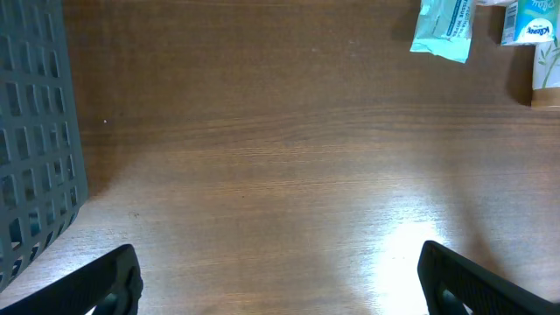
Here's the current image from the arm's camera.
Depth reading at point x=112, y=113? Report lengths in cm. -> 35.8 cm
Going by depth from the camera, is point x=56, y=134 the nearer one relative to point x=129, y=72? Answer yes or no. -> yes
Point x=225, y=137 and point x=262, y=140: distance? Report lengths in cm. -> 4.9 cm
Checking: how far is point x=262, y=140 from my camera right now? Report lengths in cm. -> 38.1 cm
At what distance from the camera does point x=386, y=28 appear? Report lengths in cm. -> 37.0 cm
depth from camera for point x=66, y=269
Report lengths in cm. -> 38.8 cm
